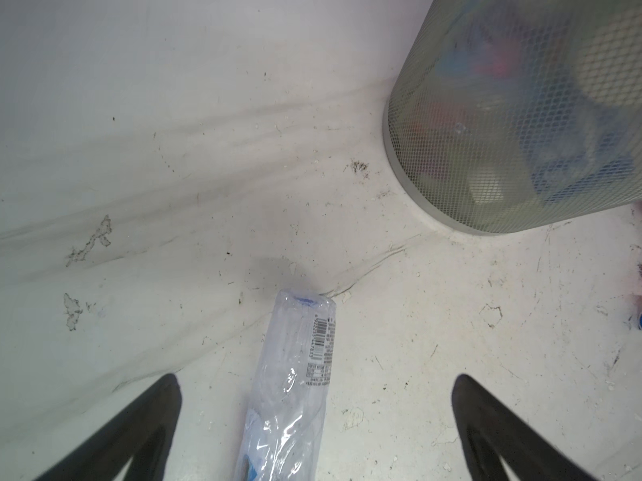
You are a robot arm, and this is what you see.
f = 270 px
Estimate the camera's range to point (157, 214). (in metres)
0.242 metres.

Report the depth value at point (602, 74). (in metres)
Somewhere near 0.127 metres.

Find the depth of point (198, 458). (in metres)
I'd estimate 0.208 metres.

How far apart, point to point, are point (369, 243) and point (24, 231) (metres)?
The distance is about 0.297 metres.

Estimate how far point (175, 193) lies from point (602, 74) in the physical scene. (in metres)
About 0.295 metres, straight-line.

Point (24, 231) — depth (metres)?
Somewhere near 0.222 metres.

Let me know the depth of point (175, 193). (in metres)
0.249 metres or so.

